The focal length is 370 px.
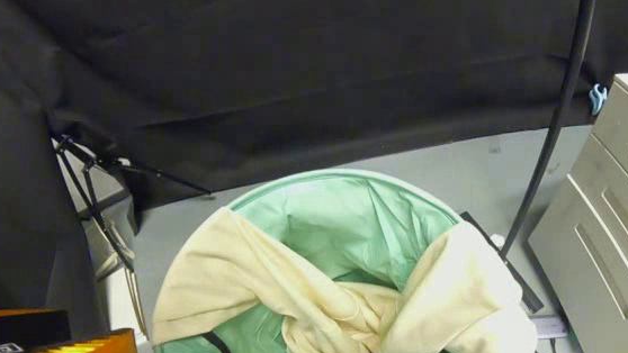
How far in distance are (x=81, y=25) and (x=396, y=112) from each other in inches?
33.93

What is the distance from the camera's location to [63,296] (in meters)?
0.792

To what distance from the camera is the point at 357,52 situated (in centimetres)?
82.8

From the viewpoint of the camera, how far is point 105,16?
0.637 m

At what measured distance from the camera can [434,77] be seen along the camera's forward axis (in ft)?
2.936

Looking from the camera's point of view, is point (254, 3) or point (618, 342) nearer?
point (618, 342)

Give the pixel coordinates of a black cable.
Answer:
(572,78)

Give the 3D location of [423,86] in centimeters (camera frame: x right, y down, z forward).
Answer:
(28.7, -28.6, 91.8)

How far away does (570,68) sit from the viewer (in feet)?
1.300

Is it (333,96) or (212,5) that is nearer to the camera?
(212,5)

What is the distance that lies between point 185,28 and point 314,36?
29.7 centimetres

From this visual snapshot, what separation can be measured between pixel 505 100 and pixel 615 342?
0.814 metres

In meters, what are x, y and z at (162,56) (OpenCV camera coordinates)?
(-0.358, -0.333, 0.762)

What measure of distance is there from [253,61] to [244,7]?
0.518 feet

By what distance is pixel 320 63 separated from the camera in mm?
846

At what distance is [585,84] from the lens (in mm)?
895

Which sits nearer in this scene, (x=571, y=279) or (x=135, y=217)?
(x=571, y=279)

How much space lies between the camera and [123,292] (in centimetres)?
94.0
